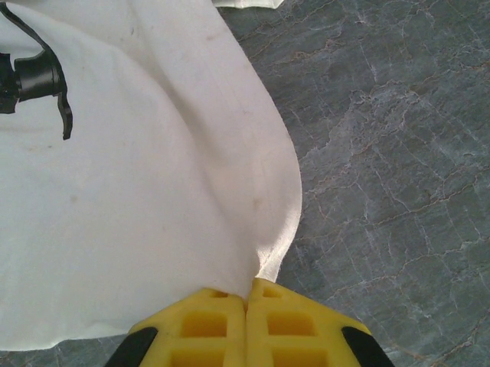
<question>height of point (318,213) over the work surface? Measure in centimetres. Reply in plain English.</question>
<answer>Measured up from the work surface, point (318,213) is at 0.0 cm.</answer>
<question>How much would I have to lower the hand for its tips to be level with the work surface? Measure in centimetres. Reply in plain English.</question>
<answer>The fingertips are 11.2 cm off the work surface.</answer>
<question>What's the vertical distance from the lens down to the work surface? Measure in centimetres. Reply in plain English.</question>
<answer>The lens's height over the work surface is 20.8 cm.</answer>
